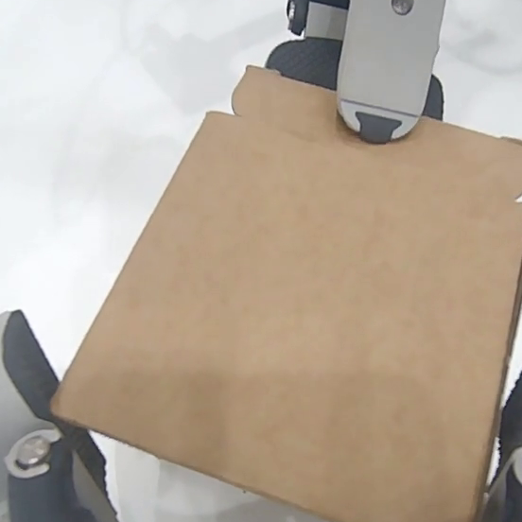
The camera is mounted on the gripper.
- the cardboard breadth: 8 centimetres
